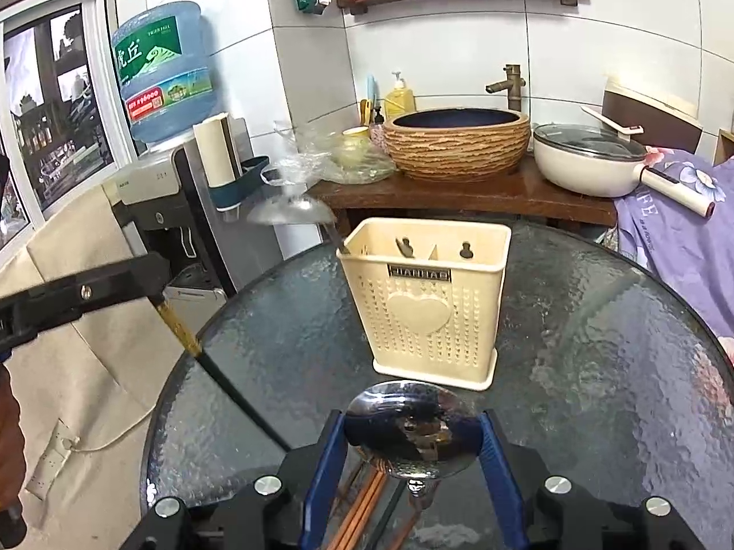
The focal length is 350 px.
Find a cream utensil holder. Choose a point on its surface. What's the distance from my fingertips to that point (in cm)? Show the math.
Where the fingertips would meet: at (413, 423), depth ≈ 12.9 cm
Cream utensil holder: at (428, 309), depth ≈ 30.9 cm
Forward = object depth − fingertip depth = 30.9 − 12.9 = 18.0 cm
Right of the fingertips ≈ 1.5 cm
Down from the fingertips ≈ -5.1 cm
Total distance = √(forward² + right² + down²) = √(18.0² + 1.5² + (-5.1)²) = 18.8 cm
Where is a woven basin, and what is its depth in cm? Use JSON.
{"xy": [460, 144], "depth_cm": 70.2}
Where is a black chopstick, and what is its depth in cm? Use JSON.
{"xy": [384, 521], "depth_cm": 27.4}
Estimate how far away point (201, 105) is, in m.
0.670
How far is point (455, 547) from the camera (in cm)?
25.1
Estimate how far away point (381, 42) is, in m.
0.894
